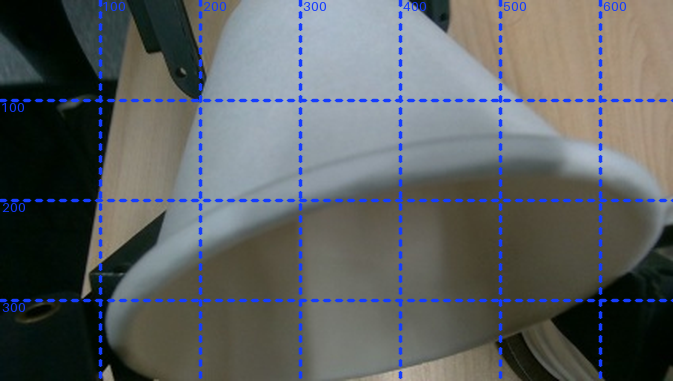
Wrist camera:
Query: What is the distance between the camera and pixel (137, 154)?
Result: 19.7 cm.
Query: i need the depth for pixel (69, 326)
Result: I'd estimate 4.8 cm.
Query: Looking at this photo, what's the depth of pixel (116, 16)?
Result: About 91.1 cm.
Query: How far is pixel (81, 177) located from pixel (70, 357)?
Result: ~29.1 cm
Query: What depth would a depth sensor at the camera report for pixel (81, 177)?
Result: Its depth is about 27.8 cm.
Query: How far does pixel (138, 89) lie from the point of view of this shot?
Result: Its depth is about 21.0 cm.
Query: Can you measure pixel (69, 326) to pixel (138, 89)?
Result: Straight line: 19.9 cm.
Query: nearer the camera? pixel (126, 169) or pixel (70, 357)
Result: pixel (70, 357)
